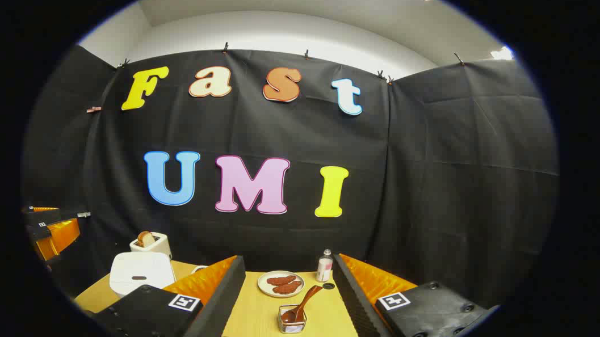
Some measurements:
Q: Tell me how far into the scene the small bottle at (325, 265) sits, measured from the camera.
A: 66.5 centimetres
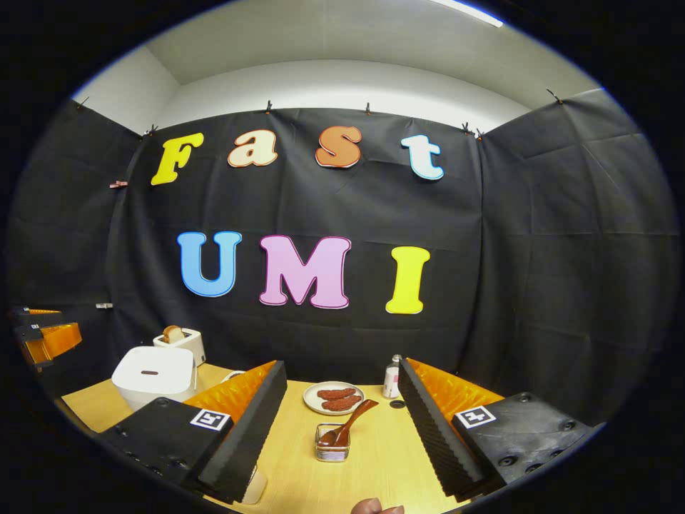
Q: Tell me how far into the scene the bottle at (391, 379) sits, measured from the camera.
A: 62.5 centimetres
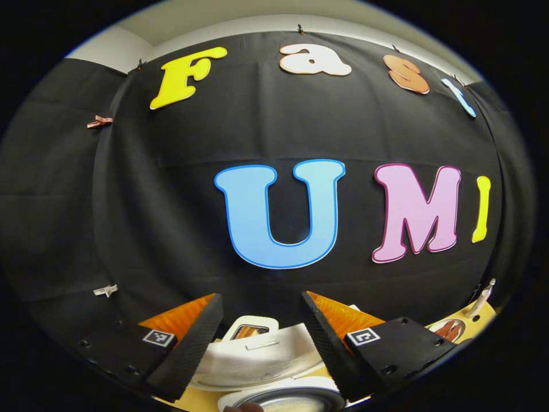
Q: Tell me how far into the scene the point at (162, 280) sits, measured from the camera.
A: 47.2 centimetres
